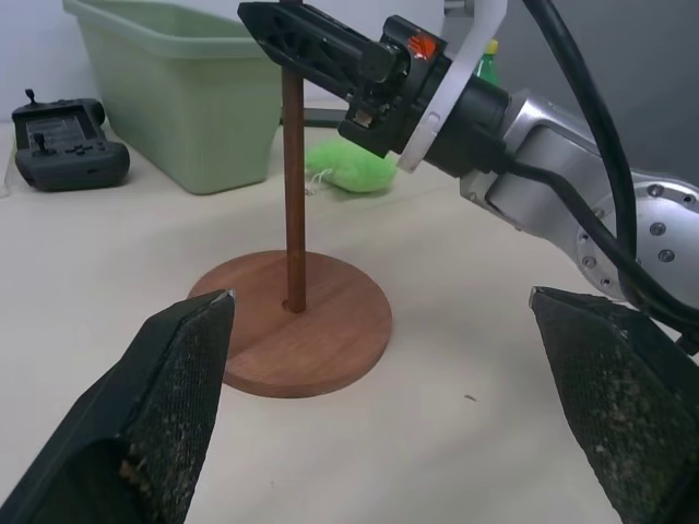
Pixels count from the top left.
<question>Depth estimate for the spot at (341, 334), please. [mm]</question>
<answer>Somewhere near 279 mm.</answer>
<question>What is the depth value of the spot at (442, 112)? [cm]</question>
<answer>17.8 cm.</answer>
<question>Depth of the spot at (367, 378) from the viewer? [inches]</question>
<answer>10.4 in from the camera.</answer>
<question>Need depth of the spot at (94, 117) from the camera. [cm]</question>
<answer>49.0 cm.</answer>
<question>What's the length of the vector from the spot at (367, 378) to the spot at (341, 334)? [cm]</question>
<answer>About 3.3 cm apart.</answer>
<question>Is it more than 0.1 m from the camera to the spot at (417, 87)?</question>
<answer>yes</answer>
